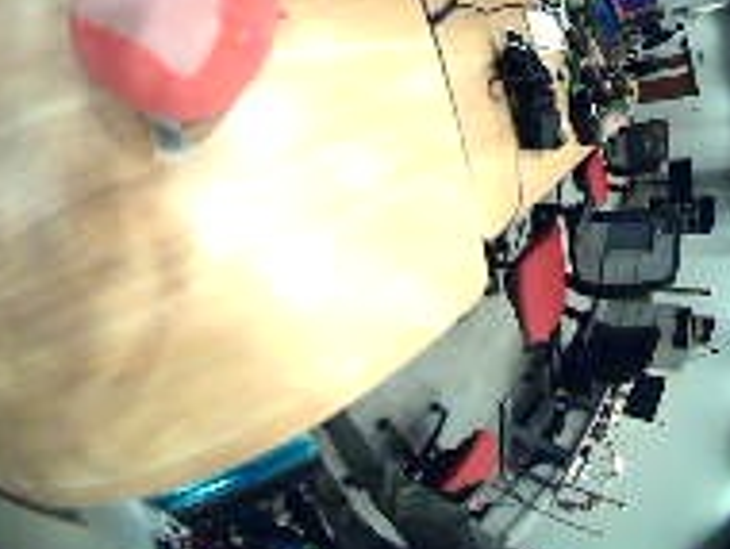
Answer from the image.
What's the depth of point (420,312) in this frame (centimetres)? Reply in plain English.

In this image, the depth of point (420,312) is roughly 32.3 centimeters.

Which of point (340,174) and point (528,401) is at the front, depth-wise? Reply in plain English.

Weighing point (340,174) against point (528,401) for camera distance, the nearer is point (340,174).

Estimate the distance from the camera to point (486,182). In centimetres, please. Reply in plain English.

The scene depth at point (486,182) is 41.7 centimeters.

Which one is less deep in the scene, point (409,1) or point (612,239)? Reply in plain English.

Of point (409,1) and point (612,239), the shallower in depth is point (409,1).

